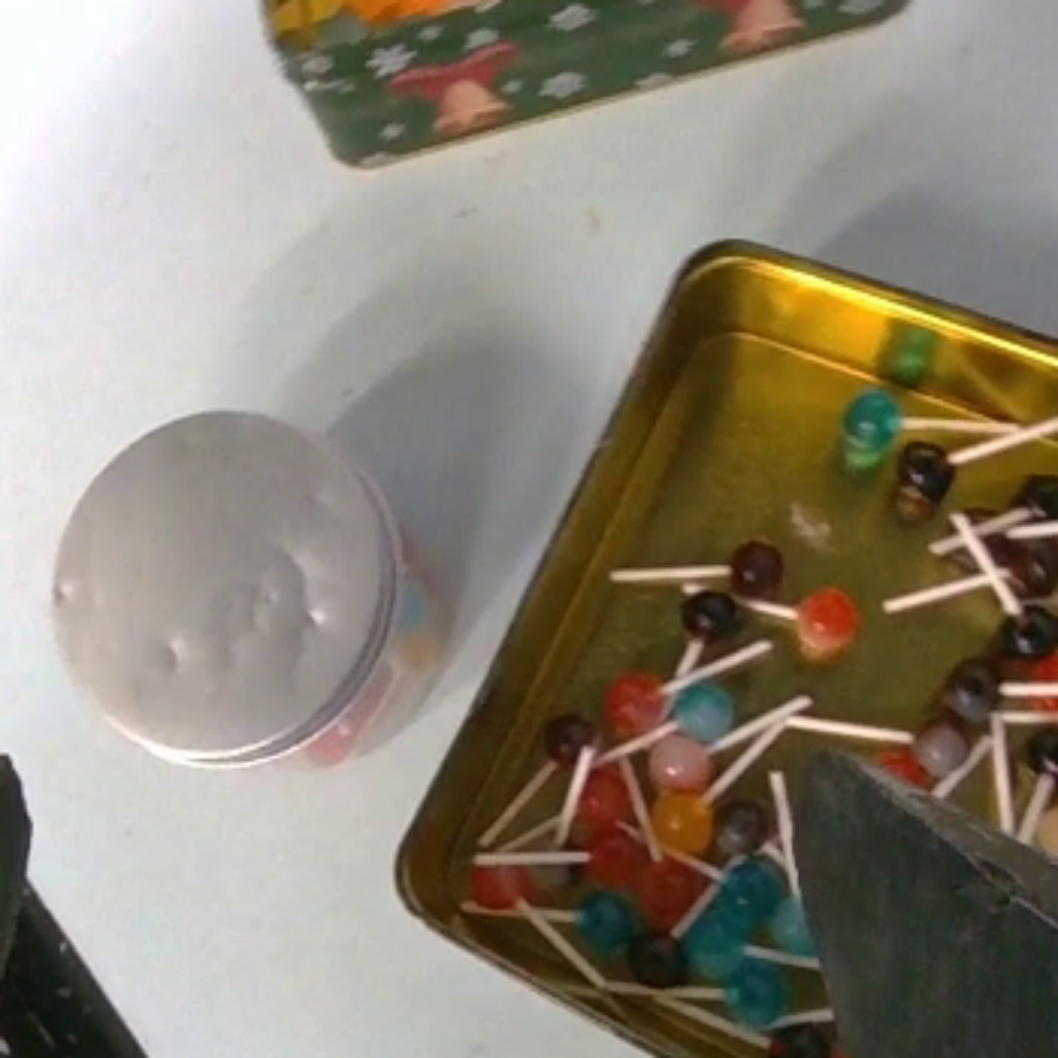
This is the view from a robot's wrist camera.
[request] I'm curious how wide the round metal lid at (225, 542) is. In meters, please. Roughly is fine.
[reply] Around 0.08 meters.
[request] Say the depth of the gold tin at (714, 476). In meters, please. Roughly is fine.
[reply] Around 0.33 meters.
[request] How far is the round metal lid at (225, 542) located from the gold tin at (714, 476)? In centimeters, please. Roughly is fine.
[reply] Around 13 centimeters.
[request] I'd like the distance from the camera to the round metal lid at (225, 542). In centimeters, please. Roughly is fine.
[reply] Around 30 centimeters.
